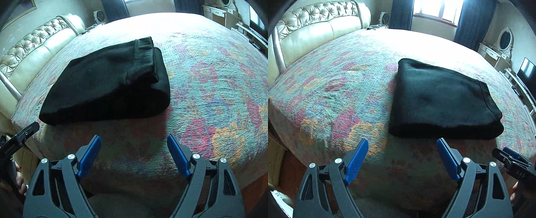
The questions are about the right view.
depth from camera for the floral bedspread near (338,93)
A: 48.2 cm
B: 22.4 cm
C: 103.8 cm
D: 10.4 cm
B
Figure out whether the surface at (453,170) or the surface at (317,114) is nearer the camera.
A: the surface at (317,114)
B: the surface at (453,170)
B
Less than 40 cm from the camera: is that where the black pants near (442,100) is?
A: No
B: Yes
B
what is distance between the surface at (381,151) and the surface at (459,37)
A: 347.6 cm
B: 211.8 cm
A
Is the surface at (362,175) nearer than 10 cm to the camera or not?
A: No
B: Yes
A
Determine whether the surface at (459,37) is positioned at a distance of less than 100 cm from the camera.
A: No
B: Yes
A
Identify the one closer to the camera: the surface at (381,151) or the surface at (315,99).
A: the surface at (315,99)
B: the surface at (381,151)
B
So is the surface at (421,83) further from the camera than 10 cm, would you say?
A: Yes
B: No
A
